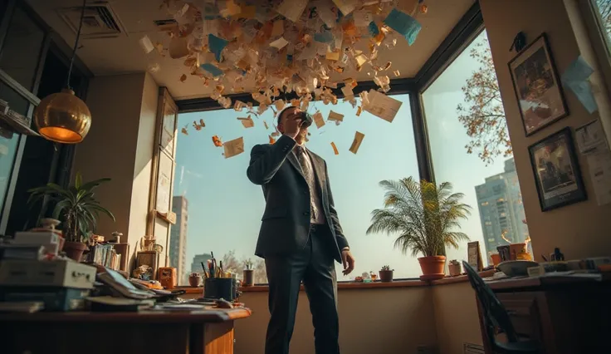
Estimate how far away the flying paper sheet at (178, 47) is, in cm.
183.9
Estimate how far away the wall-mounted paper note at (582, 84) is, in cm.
170.1
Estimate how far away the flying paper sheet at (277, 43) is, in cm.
167.2
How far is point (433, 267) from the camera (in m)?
2.896
